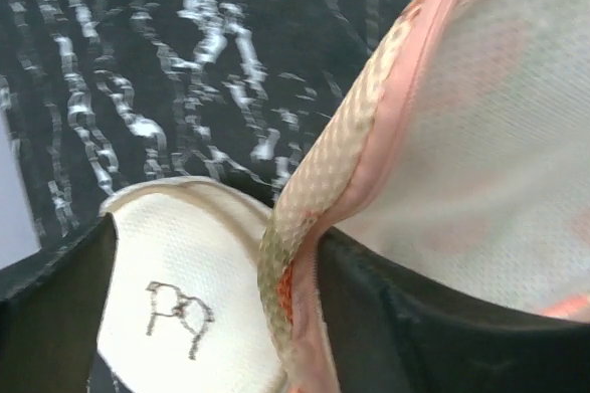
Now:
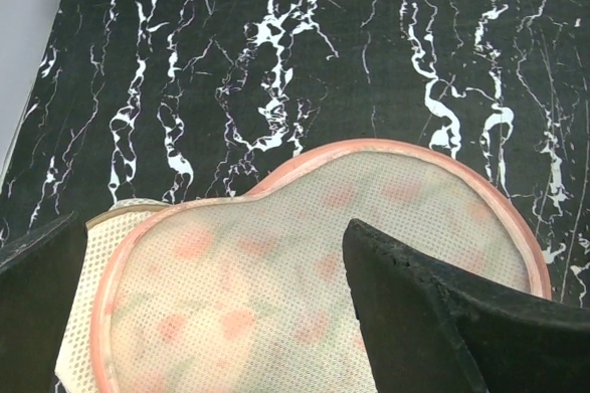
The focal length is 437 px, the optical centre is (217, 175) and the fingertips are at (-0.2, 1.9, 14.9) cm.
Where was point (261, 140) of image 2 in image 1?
[199, 49]
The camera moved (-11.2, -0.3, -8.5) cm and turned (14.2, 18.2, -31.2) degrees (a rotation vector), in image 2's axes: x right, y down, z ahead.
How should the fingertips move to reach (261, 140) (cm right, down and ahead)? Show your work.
In image 1: (199, 49)
Lens distortion: small
Without the rotation = (199, 49) rotated by (-14.2, -18.2, 31.2) degrees = (105, 125)
Parallax in x = 105 - 261 = -156 px
Pixels from centre = 105 - 217 = -112 px
Depth = (focal length · move right - pixels from centre · move ahead) / parallax = (437 · (-11.2) - (-112) · (-8.5)) / (-156) = (-4894.4 - 952) / (-156) = -5846.4 / (-156) = 37.5 cm
Right of the camera = (x - centre x) · depth / focal length = (261 - 217) · 37.5 / 437 = 3.8 cm
Down from the camera = (y - centre y) · depth / focal length = (140 - 175) · 37.5 / 437 = -3.0 cm
From the fingertips = (right, down, depth) - fingertips = (3.8, -3.0, 37.5) - (-0.2, 1.9, 14.9) = (4.0, -4.9, 22.6) cm
Is that point where the fingertips would close? no
